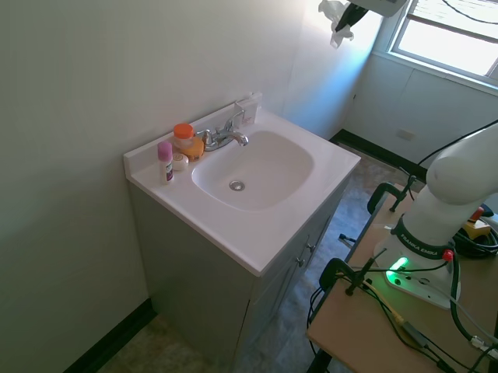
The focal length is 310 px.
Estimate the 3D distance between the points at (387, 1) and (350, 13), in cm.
9.5
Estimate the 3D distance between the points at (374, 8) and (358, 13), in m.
0.04
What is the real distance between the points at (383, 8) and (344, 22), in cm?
10.2
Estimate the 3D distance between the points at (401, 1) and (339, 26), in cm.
16.2
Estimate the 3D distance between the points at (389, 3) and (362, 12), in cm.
6.6
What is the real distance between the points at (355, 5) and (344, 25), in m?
0.06
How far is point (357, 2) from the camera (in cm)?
80.1
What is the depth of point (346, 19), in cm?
85.6
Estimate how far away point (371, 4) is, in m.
0.81
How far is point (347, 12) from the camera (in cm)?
84.8
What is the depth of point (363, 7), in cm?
81.6
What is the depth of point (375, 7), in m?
0.82
